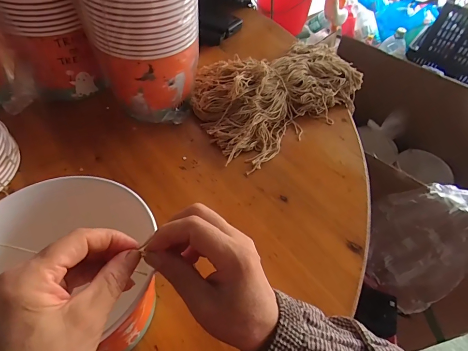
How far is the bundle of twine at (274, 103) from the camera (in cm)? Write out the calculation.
Endpoints: (213, 142), (350, 63)
True span ≈ 29.7 cm
Span in pixels = √((350 − 213)² + (142 − 63)²) = 158 px
Focal length ≈ 310 px
Distance = focal length × true span / span in pixels = 310 × 29.7 / 158 = 58.3 cm
